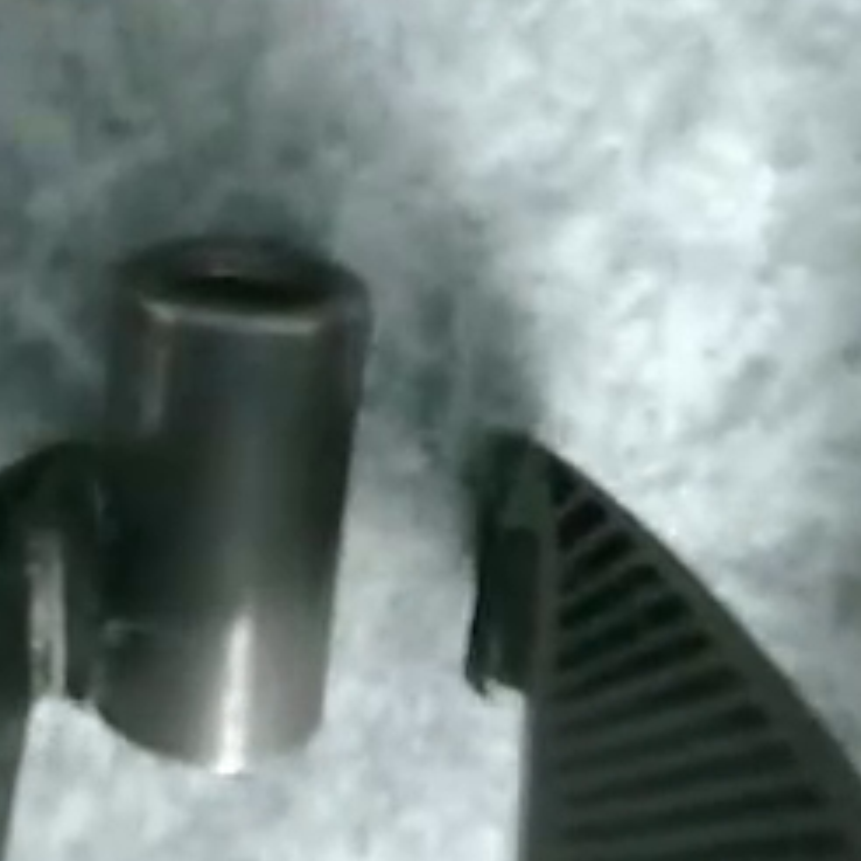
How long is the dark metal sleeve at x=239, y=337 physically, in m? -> 0.036
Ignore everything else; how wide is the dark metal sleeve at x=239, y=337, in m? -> 0.017
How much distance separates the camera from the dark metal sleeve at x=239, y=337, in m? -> 0.101
